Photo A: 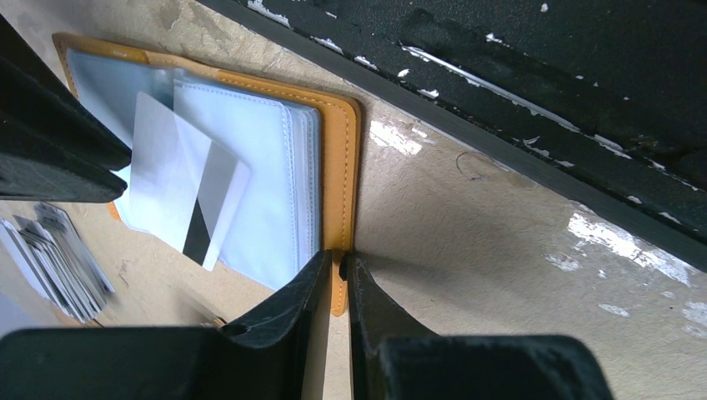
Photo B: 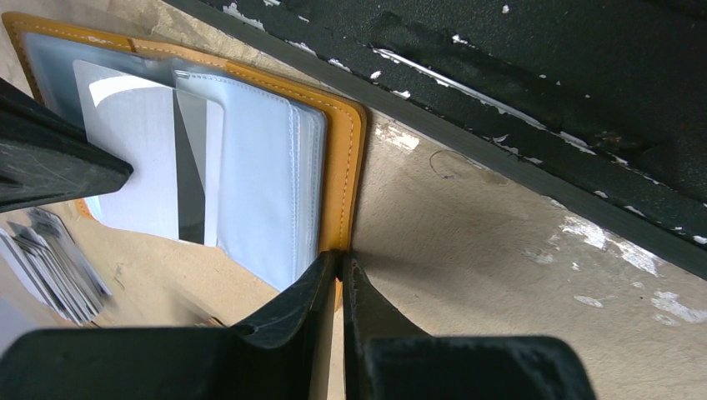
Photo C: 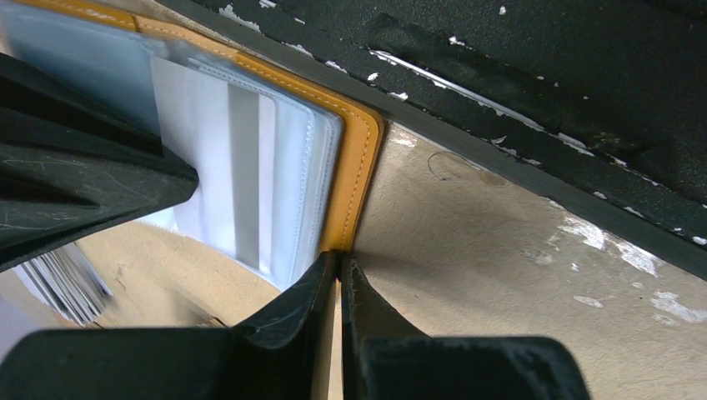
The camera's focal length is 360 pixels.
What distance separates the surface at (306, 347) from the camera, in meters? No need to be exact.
0.07
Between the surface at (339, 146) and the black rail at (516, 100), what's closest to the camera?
black rail at (516, 100)
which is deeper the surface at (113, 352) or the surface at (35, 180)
surface at (35, 180)
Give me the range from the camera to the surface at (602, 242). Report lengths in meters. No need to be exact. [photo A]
0.10
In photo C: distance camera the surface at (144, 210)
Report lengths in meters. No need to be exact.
0.14
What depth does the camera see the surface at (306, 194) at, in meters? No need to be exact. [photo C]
0.13
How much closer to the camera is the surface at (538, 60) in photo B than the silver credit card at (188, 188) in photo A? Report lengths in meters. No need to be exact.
0.08
